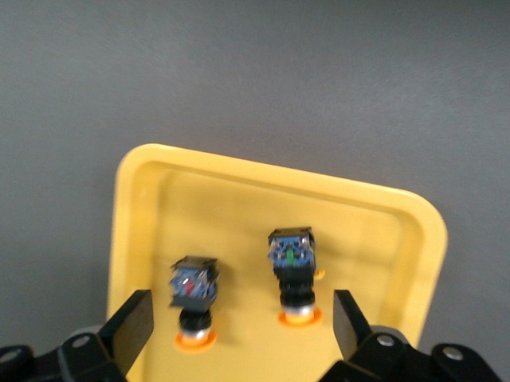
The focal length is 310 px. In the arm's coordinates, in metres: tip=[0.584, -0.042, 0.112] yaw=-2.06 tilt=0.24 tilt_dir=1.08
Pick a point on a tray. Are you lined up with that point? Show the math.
Tray: pixel (279, 171)
Going straight down, the gripper lands at: (267, 255)
Offset right in the image ≈ 0.009 m
Offset up in the image ≈ 0.066 m
Image right, in the arm's axes = (cos(yaw), sin(yaw)) = (cos(-2.06), sin(-2.06)) = (-0.470, -0.883)
Image up, in the arm's axes = (-sin(yaw), cos(yaw)) = (0.883, -0.470)
Move = offset right * image right + offset up * image up = 0.009 * (-0.470, -0.883) + 0.066 * (0.883, -0.470) = (0.054, -0.039) m
New position = tip + move = (0.584, -0.042) + (0.054, -0.039) = (0.638, -0.081) m
Distance to move = sqrt(0.054^2 + (-0.039)^2) = 0.067 m
Lined up (within 0.02 m)? 0.067 >= 0.02, so no
